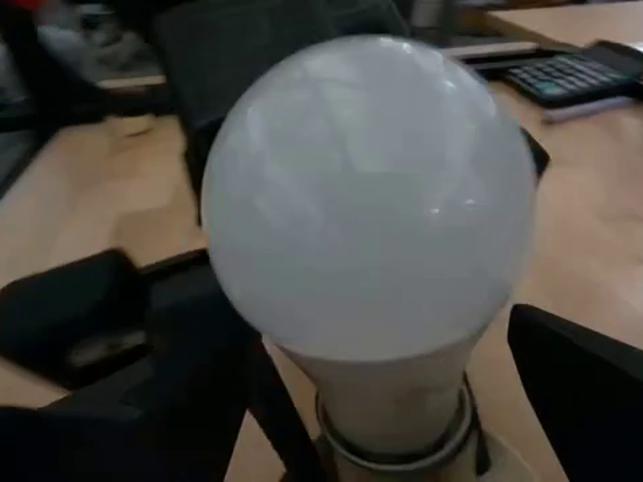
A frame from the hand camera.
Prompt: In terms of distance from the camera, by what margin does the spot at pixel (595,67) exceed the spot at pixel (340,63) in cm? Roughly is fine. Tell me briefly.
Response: That's about 48 centimeters.

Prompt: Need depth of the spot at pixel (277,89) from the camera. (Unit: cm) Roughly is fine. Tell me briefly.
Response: Looks like 7 centimeters.

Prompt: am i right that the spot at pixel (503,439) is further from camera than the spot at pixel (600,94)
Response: no

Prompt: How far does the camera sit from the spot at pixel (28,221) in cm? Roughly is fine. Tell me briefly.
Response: Depth: 39 centimeters.

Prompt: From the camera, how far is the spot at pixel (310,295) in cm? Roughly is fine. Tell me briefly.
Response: The camera is 6 centimeters from the spot at pixel (310,295).

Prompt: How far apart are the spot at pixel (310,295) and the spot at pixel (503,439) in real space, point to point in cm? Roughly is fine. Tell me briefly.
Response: About 19 centimeters, straight-line.

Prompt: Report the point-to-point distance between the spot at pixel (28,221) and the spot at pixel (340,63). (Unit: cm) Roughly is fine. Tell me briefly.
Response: Estimated: 42 centimeters.

